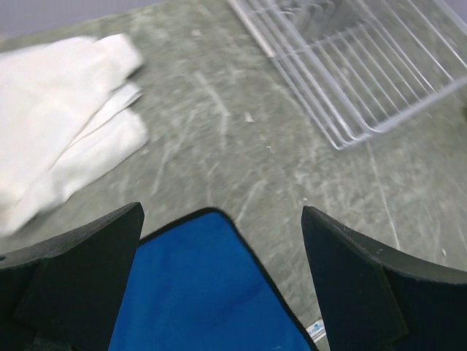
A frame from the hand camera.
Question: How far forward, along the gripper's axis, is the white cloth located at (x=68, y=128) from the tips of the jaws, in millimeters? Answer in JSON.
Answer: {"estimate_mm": 225}

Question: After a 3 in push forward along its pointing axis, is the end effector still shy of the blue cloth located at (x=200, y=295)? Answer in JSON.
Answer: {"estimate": false}

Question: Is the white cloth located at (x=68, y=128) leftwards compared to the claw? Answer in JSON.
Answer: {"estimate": true}

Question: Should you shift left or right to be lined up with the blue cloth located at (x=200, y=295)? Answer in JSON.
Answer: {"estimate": "left"}

